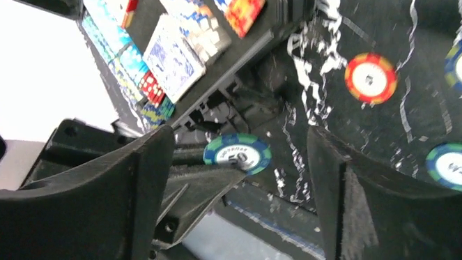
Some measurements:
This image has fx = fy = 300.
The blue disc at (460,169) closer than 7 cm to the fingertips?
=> No.
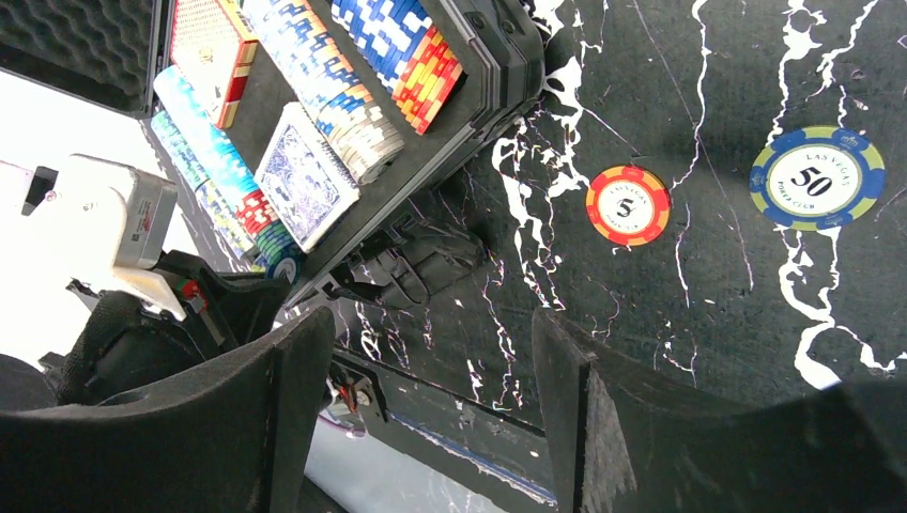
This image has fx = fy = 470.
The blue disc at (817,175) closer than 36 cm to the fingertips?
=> Yes.
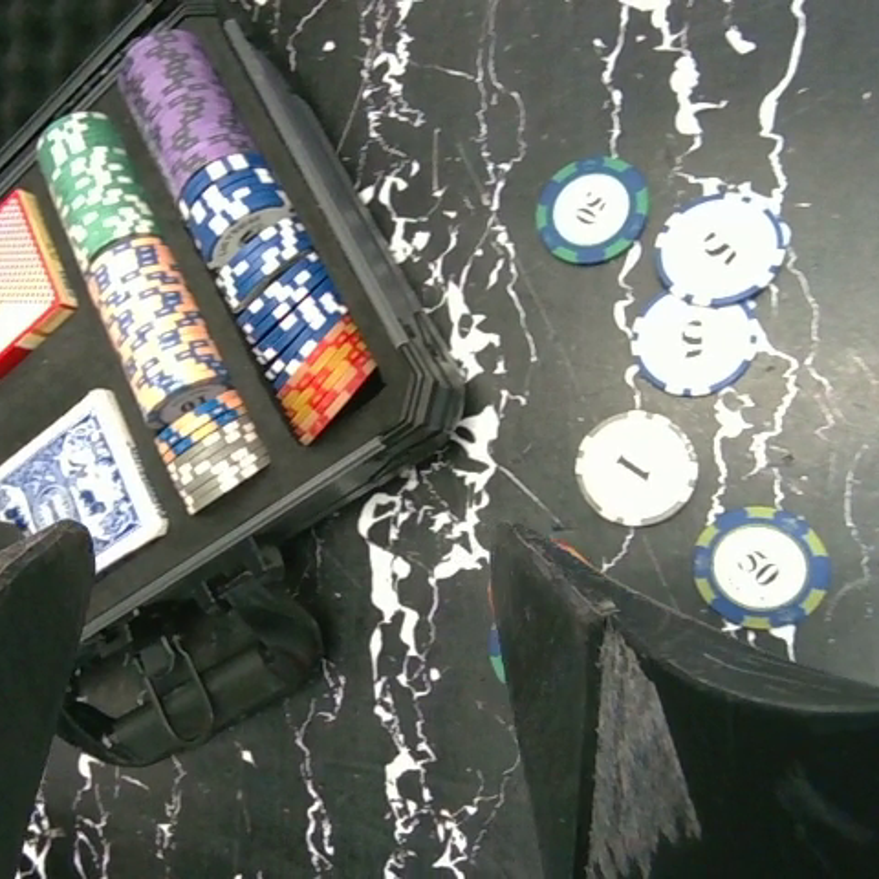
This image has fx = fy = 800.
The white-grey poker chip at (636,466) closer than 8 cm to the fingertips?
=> No.
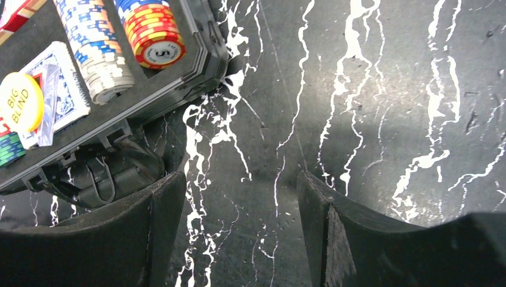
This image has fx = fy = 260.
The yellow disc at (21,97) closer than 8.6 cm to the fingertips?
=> No.
